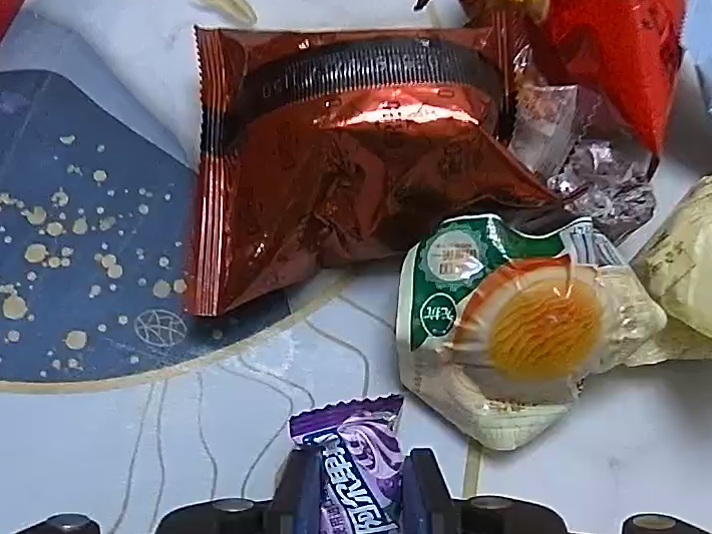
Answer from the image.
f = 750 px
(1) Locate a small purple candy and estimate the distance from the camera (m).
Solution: (356, 490), 0.15 metres
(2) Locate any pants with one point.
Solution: I can't find the pants in this picture.
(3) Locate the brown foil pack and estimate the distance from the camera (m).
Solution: (336, 164), 0.17 metres
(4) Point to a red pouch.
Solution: (598, 24)
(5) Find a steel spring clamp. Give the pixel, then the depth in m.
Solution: I don't see the steel spring clamp anywhere in the frame.
